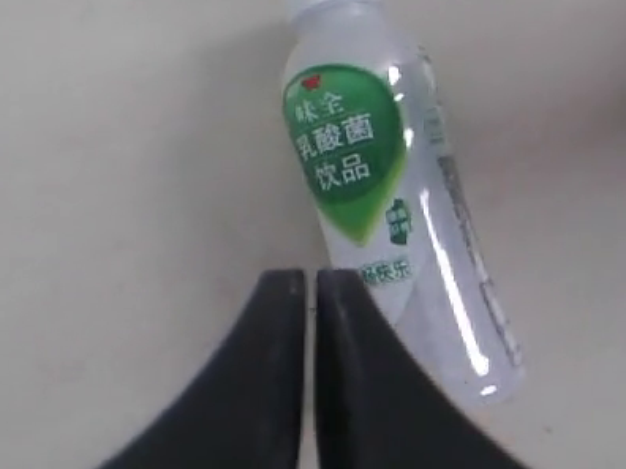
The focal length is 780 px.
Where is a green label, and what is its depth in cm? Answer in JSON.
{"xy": [342, 116], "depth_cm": 28.4}
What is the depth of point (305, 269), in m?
0.338
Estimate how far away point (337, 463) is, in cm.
8.6
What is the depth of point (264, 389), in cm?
8.2
